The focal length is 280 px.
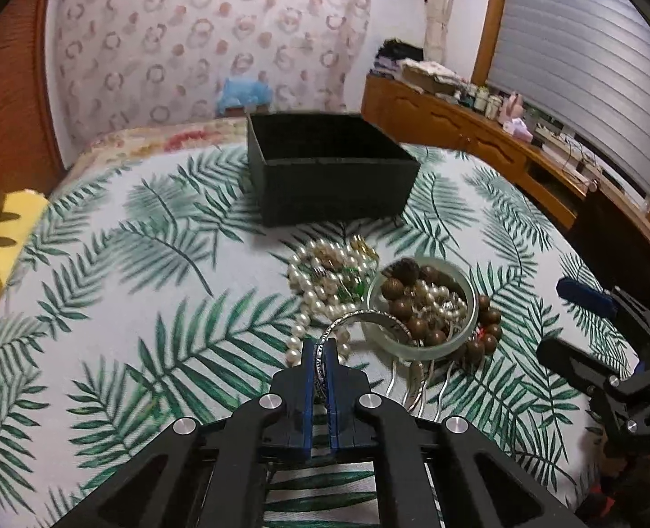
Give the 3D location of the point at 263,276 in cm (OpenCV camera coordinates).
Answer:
(-4.0, 0.8, 17.7)

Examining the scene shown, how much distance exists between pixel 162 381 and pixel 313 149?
0.266 meters

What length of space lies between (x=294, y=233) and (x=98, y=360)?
16.5cm

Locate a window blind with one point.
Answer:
(590, 61)

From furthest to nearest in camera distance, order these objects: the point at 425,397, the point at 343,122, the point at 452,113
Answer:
the point at 452,113
the point at 343,122
the point at 425,397

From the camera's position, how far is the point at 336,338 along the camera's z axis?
14.9 cm

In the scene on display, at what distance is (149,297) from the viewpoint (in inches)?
5.97

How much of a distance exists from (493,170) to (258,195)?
42.0cm

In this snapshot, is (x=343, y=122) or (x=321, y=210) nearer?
(x=321, y=210)

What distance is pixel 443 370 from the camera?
14.6 cm

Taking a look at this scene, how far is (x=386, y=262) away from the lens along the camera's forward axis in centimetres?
20.2

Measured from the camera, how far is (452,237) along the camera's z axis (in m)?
0.240

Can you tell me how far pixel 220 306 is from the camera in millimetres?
157

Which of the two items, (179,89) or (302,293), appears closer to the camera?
(302,293)

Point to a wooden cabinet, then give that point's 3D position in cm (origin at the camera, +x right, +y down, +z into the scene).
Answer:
[455, 125], at (73.8, -79.3, 130.3)

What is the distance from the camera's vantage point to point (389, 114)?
5.871ft

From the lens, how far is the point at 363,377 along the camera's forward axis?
0.092m

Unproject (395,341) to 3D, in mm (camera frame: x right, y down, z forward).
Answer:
(39, 42, 143)

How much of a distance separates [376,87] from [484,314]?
2.219m
